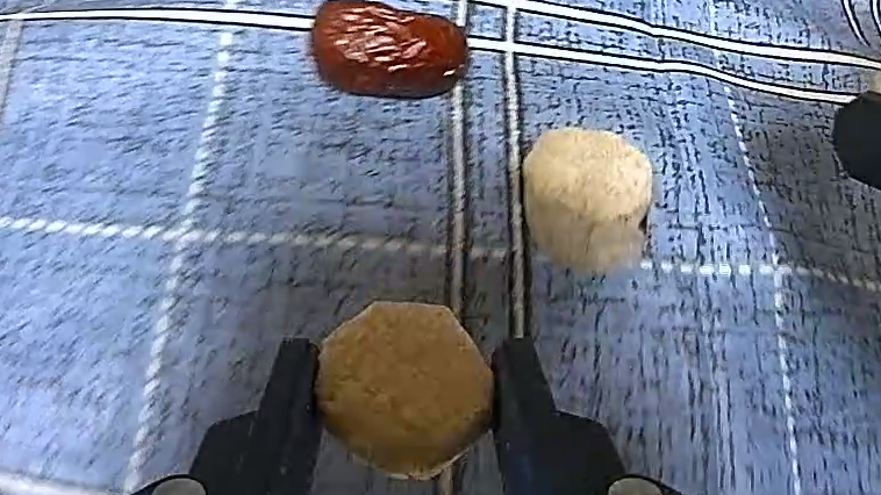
Tearing strips off a print of this image starting at its bottom, which of the brown hexagonal cake or the red date is torn away first? The brown hexagonal cake.
With +z pointing forward from the camera, does the red date have the greater z coordinate compared with the brown hexagonal cake? Yes.
Would the brown hexagonal cake need a longer hook than the red date to pull it in to the camera? No.
